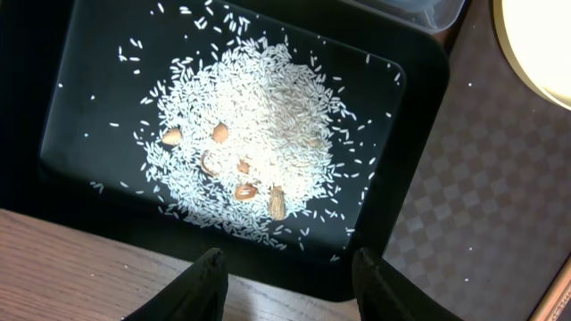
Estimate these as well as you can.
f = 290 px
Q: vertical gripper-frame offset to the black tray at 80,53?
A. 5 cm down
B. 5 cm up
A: B
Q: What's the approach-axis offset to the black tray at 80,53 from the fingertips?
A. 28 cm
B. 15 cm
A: B
